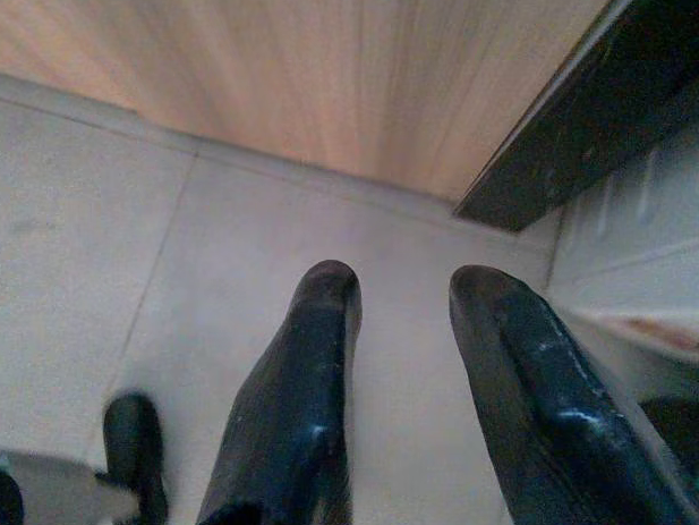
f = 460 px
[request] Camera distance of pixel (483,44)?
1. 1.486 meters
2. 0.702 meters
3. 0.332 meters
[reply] 3
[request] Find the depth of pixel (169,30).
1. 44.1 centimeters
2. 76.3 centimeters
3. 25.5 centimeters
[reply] 1
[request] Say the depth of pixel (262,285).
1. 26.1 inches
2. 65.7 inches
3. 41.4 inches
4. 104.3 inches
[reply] 1
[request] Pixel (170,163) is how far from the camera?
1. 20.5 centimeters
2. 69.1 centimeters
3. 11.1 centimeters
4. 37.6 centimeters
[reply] 2
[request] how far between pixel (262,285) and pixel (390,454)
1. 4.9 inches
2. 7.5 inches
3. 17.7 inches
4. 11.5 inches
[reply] 4
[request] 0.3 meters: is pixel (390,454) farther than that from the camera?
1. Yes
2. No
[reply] 1
